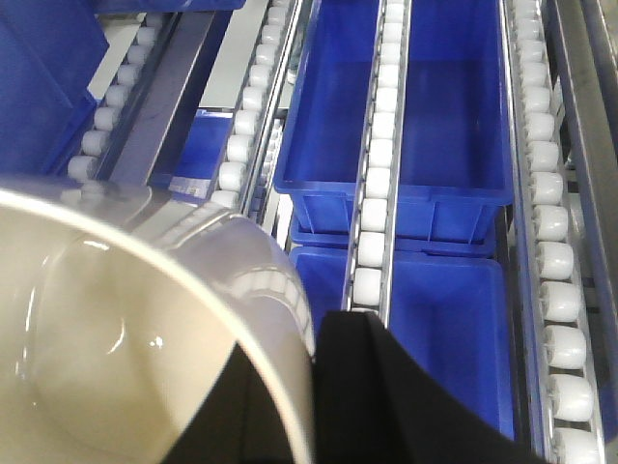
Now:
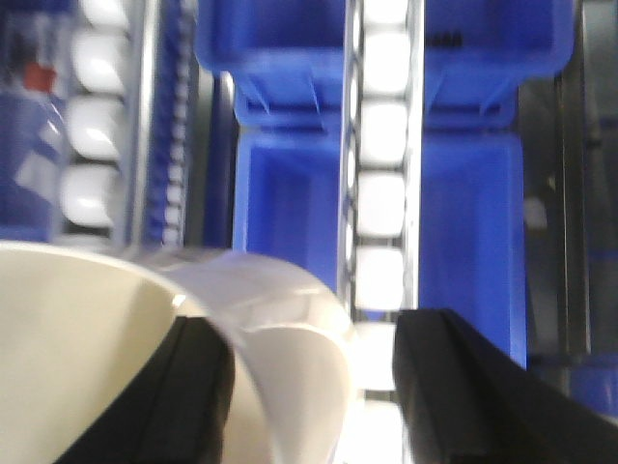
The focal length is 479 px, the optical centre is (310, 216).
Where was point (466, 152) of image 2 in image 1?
[461, 273]
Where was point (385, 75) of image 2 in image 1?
[379, 159]
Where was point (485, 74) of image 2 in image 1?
[462, 205]
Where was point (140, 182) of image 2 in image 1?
[246, 205]
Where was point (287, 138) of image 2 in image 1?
[325, 253]
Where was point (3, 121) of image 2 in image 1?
hidden
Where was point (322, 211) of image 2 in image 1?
hidden
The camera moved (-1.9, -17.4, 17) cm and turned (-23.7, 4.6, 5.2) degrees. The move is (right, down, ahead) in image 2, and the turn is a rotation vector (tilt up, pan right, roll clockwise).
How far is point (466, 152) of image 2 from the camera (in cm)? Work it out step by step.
In image 1: (461, 273)
Lens distortion: small
With the camera's turn undone = (461, 273) rotated by (23.7, -4.6, -5.2) degrees = (420, 59)
Parallax in y = 59 - 152 = -93 px
Pixels from centre = 59 - 216 = -157 px
Depth = (focal length * move down - pixels from centre * move ahead) / parallax = (479 * (-17.4) - (-157) * 17) / (-93) = (-8334.6 - (-2669)) / (-93) = -5665.6 / (-93) = 60.9 cm
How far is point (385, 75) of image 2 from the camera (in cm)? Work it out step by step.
In image 1: (379, 159)
Lens distortion: small
With the camera's turn undone = (379, 159) rotated by (23.7, -4.6, -5.2) degrees = (331, -70)
Parallax in y = -70 - 75 = -145 px
Pixels from centre = -70 - 216 = -286 px
Depth = (focal length * move down - pixels from centre * move ahead) / parallax = (479 * (-17.4) - (-286) * 17) / (-145) = (-8334.6 - (-4862)) / (-145) = -3472.6 / (-145) = 23.9 cm
